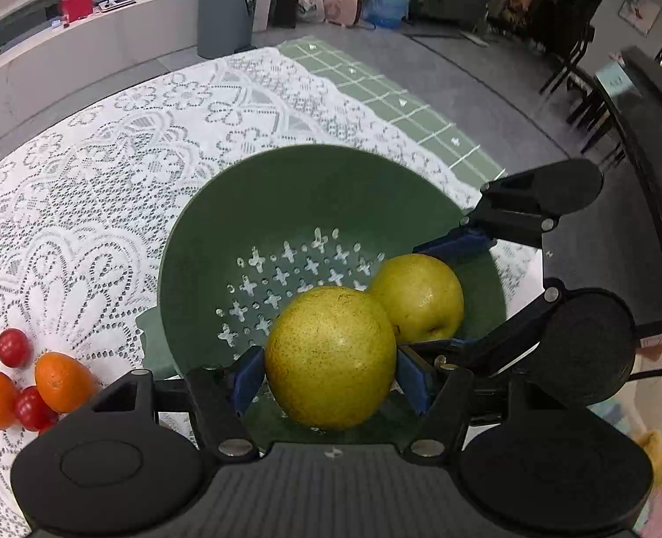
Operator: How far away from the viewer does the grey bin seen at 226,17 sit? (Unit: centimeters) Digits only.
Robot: 98.4
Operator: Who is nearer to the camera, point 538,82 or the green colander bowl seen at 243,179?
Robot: green colander bowl seen at 243,179
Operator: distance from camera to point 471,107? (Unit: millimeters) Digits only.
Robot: 1397
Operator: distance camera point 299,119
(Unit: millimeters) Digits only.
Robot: 352
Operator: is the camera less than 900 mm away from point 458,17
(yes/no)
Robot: No.
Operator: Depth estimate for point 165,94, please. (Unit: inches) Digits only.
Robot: 13.3
